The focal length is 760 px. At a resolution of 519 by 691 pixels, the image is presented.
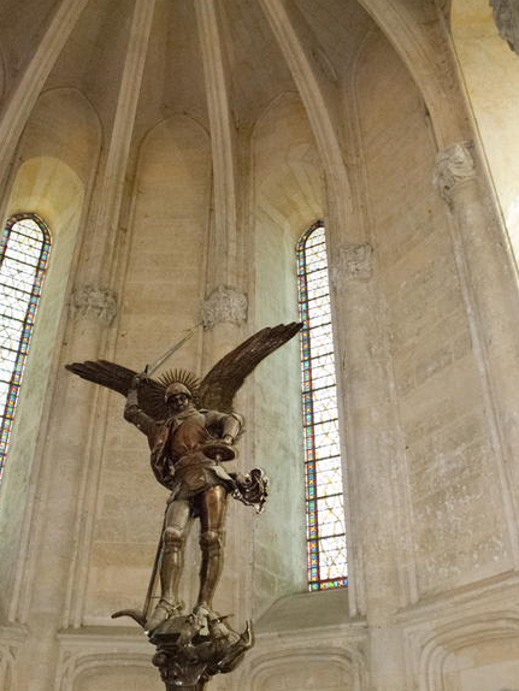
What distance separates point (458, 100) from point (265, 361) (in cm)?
491

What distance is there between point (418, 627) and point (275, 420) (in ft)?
13.8

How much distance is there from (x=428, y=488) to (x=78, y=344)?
19.4 feet

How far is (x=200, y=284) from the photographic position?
13.3 metres

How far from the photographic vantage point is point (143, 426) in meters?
6.44

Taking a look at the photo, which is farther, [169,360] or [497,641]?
[169,360]

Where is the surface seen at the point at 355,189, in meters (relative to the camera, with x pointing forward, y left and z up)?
(12.72, -1.61, 2.60)

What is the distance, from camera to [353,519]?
9819 mm

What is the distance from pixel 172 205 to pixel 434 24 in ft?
18.2

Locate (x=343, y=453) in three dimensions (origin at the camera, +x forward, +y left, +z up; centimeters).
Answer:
(1039, -116, -148)

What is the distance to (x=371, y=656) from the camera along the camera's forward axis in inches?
340

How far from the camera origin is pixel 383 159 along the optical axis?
1270 centimetres

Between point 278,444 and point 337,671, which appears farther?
point 278,444

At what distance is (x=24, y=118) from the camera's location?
43.2 ft

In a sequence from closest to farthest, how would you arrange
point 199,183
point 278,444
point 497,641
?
point 497,641
point 278,444
point 199,183

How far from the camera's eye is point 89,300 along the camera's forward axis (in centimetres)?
1246

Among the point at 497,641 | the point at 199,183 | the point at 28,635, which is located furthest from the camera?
the point at 199,183

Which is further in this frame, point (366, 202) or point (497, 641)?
point (366, 202)

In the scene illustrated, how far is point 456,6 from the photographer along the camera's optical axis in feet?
40.0

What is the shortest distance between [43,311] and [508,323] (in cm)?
802

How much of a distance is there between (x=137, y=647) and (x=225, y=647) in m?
5.09

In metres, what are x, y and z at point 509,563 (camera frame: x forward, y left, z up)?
(7.89, -2.61, -2.28)

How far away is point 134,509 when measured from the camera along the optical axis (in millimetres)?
10879
